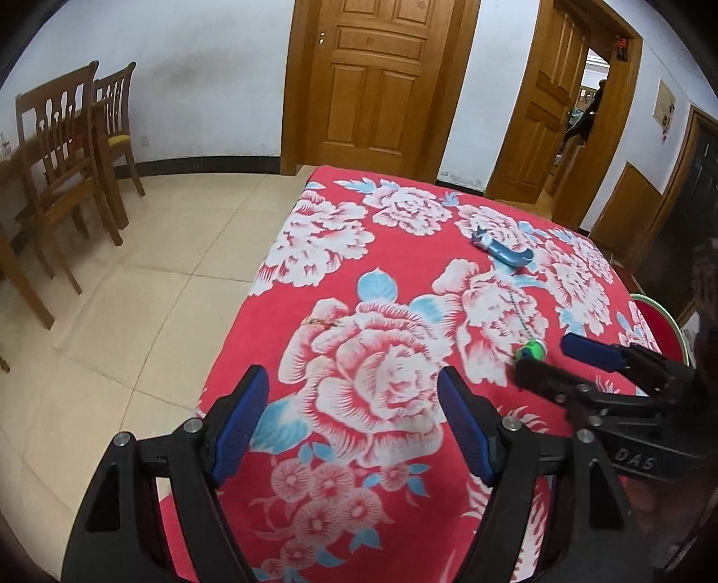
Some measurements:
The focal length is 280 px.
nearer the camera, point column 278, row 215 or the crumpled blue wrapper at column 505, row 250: crumpled blue wrapper at column 505, row 250
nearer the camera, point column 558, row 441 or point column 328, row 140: point column 558, row 441
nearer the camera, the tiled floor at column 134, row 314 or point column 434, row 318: point column 434, row 318
